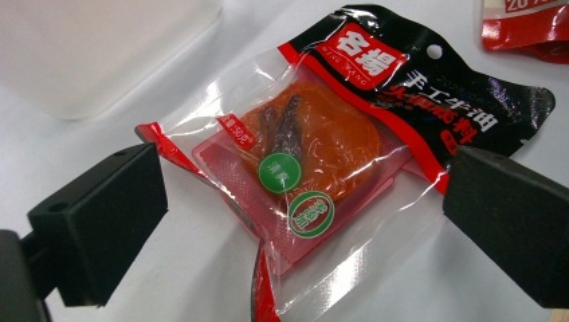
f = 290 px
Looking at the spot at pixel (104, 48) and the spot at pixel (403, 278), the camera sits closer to the spot at pixel (403, 278).
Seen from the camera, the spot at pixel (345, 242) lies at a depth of 12 centimeters.
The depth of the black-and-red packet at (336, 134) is 12 centimeters.
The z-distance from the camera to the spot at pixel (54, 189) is 15 centimeters.
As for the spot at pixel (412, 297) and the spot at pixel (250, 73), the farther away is the spot at pixel (250, 73).
